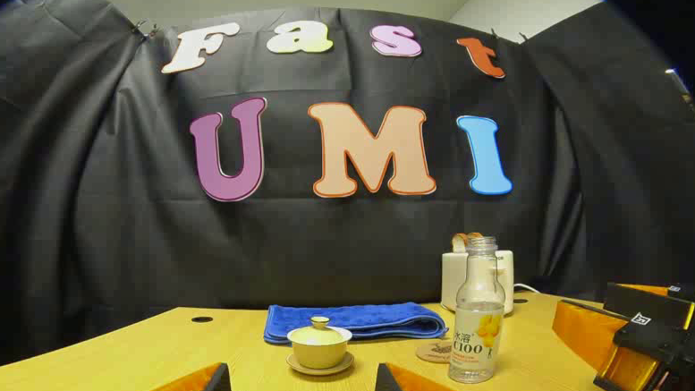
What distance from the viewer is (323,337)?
30.3cm

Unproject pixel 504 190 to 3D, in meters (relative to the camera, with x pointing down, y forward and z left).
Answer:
(-0.041, 0.795, -0.488)

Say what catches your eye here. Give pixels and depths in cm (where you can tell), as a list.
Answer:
- clear uncapped water bottle (478,317)
- folded blue towel (354,320): 46.8 cm
- round coaster (436,352): 35.2 cm

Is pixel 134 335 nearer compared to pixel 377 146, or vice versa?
pixel 134 335

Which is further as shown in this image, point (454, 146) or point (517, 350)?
point (454, 146)

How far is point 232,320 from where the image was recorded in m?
0.557

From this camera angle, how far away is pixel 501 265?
0.524m

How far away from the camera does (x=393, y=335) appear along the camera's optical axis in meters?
0.438

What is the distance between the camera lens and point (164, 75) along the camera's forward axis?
31.76 inches

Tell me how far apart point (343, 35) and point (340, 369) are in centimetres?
113.6

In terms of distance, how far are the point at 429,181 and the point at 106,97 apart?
108.5 centimetres

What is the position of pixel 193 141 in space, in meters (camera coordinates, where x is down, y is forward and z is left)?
(-0.204, 0.767, 0.452)

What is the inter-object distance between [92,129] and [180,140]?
312 mm

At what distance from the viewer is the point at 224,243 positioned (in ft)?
2.365

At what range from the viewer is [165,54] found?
2.737 feet

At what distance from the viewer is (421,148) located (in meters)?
0.811

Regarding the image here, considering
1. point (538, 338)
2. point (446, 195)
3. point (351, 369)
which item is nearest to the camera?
point (351, 369)

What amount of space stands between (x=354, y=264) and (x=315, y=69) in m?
0.707
